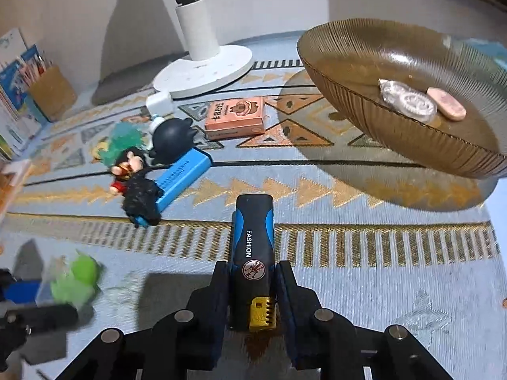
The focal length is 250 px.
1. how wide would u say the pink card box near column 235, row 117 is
5.7 cm
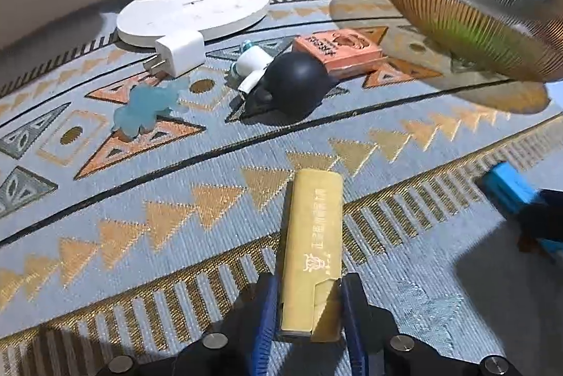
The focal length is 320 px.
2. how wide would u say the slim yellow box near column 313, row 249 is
2.5 cm
